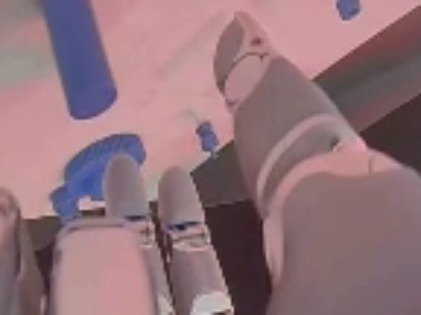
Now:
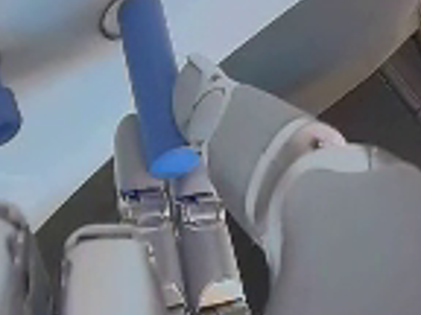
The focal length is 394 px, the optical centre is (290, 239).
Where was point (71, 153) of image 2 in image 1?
[325, 46]
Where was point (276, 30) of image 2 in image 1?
out of view
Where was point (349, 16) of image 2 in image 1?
out of view
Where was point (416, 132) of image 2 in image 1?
out of view
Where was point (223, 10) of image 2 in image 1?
out of view
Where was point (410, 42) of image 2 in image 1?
out of view
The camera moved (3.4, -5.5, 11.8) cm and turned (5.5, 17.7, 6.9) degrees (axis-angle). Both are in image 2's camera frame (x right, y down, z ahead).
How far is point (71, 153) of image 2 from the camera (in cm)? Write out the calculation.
Same point in image 1: (325, 46)
Lens distortion: too large to triangulate
Depth ≈ 18.3 cm
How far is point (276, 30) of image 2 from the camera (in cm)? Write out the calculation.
Same point in image 1: out of view, so can't triangulate
Depth ≈ 24.0 cm
